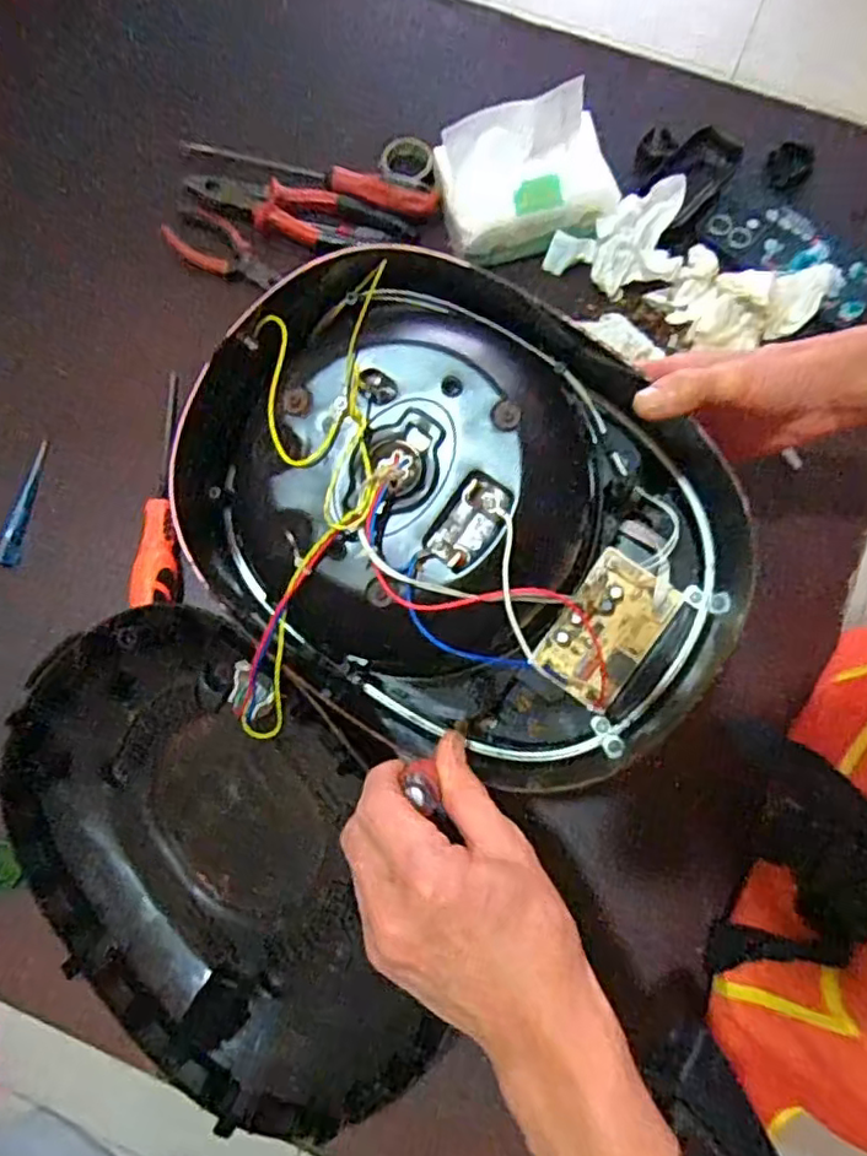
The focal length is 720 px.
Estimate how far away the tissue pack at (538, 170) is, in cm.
60.5
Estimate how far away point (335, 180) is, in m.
0.632
